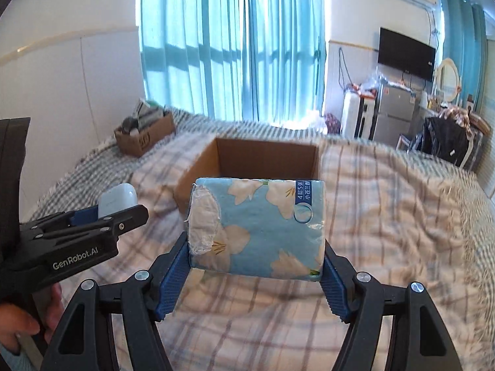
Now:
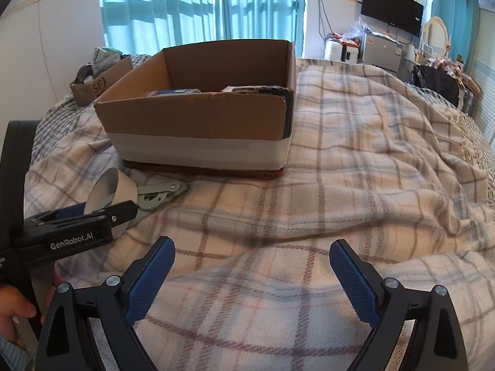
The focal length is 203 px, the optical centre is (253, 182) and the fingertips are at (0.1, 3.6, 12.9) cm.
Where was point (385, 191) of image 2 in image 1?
[370, 267]
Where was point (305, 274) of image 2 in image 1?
[313, 315]
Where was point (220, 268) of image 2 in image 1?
[267, 311]
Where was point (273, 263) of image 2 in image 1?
[296, 309]
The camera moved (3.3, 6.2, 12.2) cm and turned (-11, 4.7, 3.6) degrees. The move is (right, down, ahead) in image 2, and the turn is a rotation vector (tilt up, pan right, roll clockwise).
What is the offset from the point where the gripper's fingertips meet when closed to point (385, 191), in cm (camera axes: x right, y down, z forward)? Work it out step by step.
In image 1: (370, 267)
Lens distortion: too large to triangulate
Depth by eye ≈ 17.7 cm
Right of the camera ≈ 13.6 cm
Down from the camera ≈ 0.9 cm
Offset = (right, down, depth) - fingertips = (13.6, 0.9, 17.7) - (0.1, 3.6, 12.9) = (13.5, -2.7, 4.8) cm
Is that point where the fingertips would close? no
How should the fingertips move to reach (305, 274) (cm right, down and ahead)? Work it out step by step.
In image 1: (313, 315)
Lens distortion: too large to triangulate
Depth by eye ≈ 13.5 cm
Right of the camera ≈ 3.8 cm
Down from the camera ≈ 6.8 cm
Offset = (right, down, depth) - fingertips = (3.8, 6.8, 13.5) - (0.1, 3.6, 12.9) = (3.7, 3.2, 0.6) cm
Is that point where the fingertips would close? no
